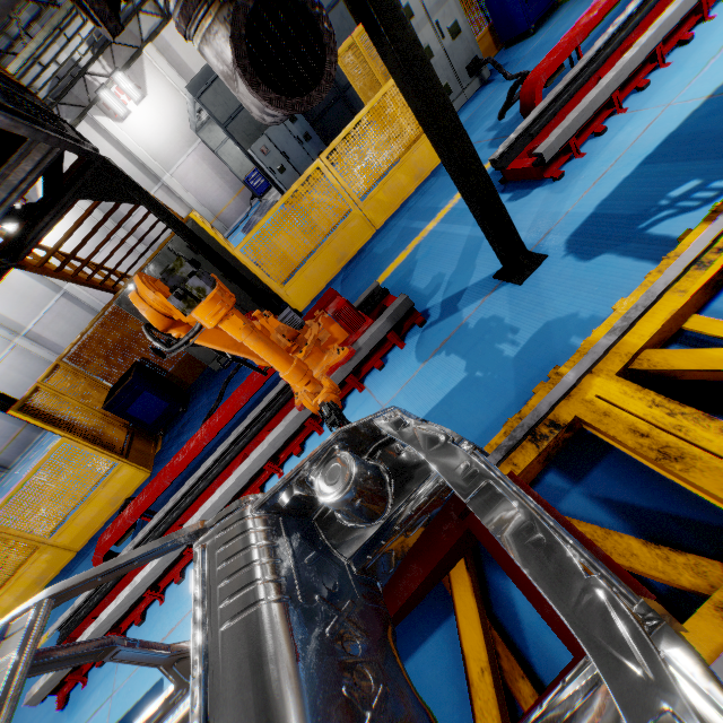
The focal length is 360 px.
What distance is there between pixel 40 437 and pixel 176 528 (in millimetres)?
25112

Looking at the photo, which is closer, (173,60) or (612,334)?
(612,334)

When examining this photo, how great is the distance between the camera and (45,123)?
329 cm

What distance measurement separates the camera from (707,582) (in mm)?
1441

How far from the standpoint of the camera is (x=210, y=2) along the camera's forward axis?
6.86ft

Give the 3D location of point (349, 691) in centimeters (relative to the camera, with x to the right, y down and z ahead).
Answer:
(-4, 116, 127)

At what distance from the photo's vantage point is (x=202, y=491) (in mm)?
4438

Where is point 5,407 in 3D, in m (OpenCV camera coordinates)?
(-5.58, 0.72, 5.66)

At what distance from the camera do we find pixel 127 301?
6492 millimetres

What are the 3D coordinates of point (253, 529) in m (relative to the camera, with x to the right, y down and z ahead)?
(-0.52, 0.81, 1.74)

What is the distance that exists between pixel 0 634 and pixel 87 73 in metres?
24.3

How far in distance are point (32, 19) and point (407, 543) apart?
64.3ft

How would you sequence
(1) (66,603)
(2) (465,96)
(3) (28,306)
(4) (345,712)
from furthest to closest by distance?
(3) (28,306), (2) (465,96), (1) (66,603), (4) (345,712)

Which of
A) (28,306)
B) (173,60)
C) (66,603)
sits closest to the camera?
(66,603)

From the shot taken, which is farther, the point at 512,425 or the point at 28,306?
the point at 28,306

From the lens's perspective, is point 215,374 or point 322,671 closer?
point 322,671

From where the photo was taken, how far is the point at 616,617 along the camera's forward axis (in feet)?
3.20

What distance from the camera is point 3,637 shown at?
1416mm

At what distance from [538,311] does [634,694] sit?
2605 mm

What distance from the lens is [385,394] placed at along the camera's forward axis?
12.0ft

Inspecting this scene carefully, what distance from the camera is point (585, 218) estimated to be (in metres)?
3.30

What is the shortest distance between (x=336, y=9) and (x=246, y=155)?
5.51 meters

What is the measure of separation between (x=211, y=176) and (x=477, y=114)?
18.4 metres
